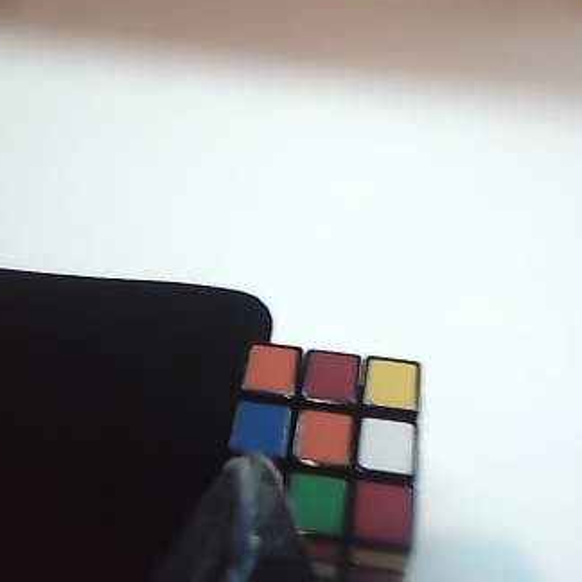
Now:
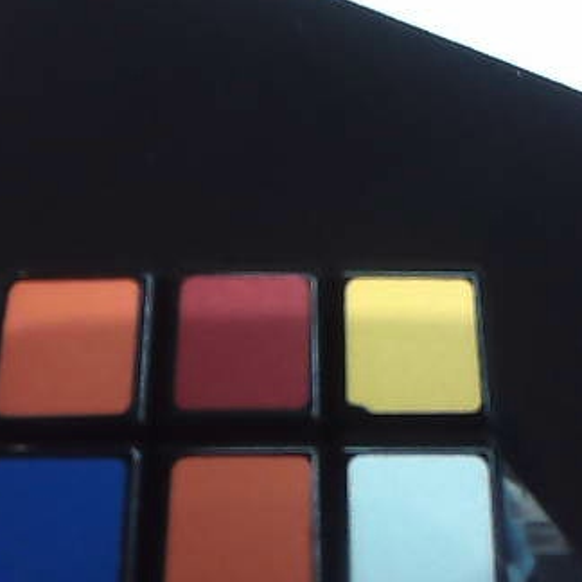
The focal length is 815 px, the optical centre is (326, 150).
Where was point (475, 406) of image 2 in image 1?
moved
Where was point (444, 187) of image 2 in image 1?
out of view
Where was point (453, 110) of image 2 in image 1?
out of view
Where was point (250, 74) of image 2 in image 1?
out of view
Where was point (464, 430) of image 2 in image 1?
on the gripper
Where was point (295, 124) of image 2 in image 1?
out of view
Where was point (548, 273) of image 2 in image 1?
out of view
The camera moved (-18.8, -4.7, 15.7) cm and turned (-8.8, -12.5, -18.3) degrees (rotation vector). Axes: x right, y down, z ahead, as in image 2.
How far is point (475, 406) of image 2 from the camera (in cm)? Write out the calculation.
Same point in image 1: it moved, so can't triangulate
Depth by eye ≈ 9.1 cm
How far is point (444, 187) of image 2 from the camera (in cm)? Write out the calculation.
Same point in image 1: out of view, so can't triangulate
Depth by eye ≈ 21.1 cm
